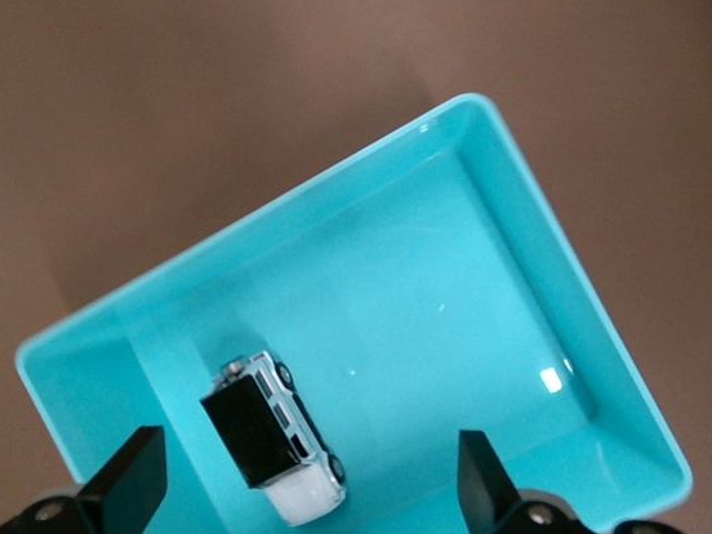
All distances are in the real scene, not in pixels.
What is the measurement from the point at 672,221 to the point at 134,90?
369 millimetres

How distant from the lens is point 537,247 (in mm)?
277

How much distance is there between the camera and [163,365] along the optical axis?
36.5 centimetres

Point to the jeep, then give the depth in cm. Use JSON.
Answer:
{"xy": [270, 435], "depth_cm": 30.8}

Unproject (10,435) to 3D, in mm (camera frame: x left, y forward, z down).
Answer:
(269, 383, 131)

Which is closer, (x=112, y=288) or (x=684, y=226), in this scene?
(x=684, y=226)

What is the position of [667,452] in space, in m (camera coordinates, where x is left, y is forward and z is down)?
(-0.154, 0.249, 0.092)

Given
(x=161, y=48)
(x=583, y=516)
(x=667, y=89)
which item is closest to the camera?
(x=583, y=516)

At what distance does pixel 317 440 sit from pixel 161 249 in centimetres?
17.3

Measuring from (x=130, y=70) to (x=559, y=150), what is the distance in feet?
0.973

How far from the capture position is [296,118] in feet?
1.098

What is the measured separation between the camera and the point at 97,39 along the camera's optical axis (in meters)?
0.347

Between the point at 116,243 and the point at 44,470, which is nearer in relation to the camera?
the point at 116,243

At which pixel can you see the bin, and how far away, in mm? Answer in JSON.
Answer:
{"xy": [449, 281], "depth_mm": 333}

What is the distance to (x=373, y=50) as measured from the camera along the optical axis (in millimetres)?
324

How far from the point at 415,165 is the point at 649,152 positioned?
0.145 m

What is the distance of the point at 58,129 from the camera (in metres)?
0.357

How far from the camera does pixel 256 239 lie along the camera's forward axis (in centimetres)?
31.6

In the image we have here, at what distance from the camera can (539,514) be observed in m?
0.105
